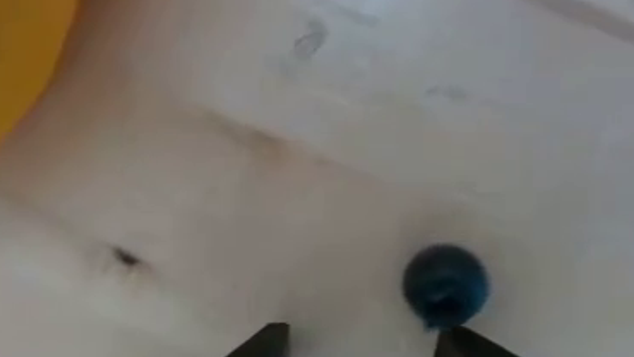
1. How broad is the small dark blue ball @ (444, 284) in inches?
0.6 inches
